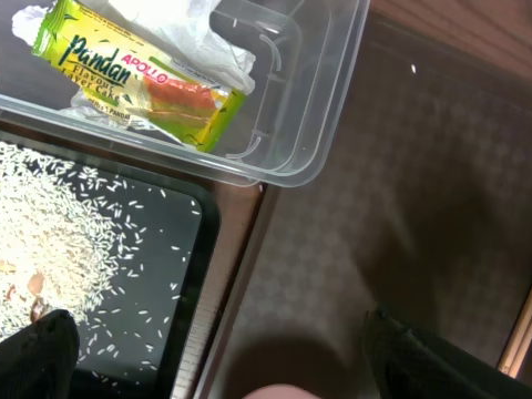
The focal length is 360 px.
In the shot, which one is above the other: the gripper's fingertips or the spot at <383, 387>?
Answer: the gripper's fingertips
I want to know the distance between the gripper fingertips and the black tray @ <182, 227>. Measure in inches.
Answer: 7.7 in
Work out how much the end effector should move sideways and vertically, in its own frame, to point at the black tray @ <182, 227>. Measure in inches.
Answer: left: 1.1 in, down: 2.9 in
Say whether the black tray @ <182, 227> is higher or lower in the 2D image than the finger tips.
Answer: higher
